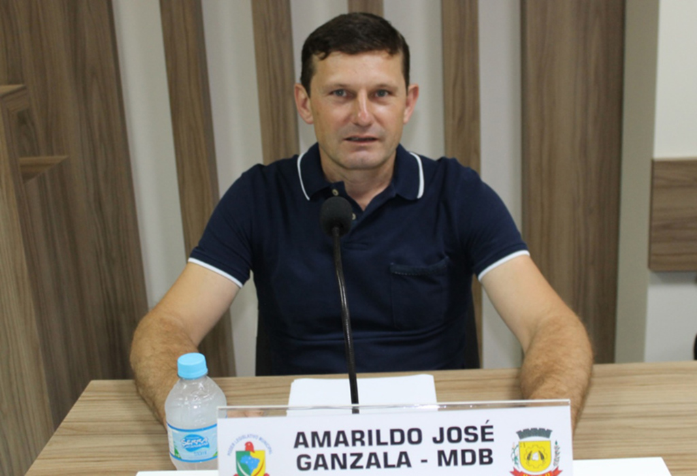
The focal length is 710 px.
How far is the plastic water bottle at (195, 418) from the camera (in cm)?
86.8
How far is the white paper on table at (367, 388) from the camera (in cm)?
110.4
